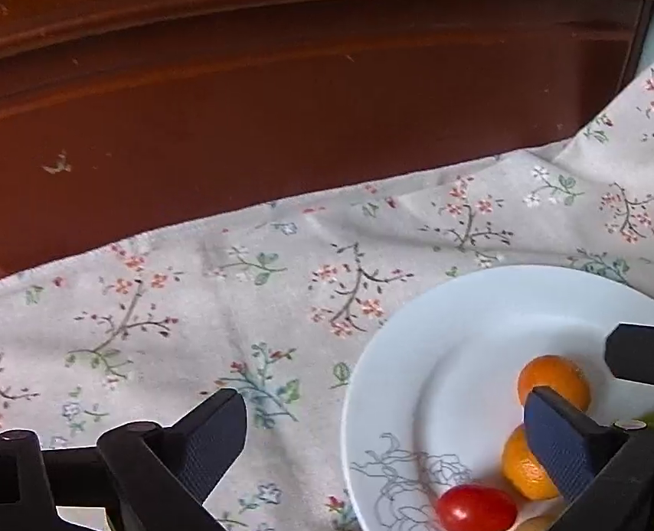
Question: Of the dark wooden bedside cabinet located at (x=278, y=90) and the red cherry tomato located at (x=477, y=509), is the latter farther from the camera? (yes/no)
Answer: No.

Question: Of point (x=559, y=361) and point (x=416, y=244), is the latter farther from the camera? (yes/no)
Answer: Yes.

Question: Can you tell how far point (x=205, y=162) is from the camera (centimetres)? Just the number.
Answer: 30

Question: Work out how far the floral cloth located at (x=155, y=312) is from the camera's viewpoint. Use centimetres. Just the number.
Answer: 29

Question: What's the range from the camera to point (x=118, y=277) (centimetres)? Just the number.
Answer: 30

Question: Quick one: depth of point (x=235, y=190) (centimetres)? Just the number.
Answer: 32

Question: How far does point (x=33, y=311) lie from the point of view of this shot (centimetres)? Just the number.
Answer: 28

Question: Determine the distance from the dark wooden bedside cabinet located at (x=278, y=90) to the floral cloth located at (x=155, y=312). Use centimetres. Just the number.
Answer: 13

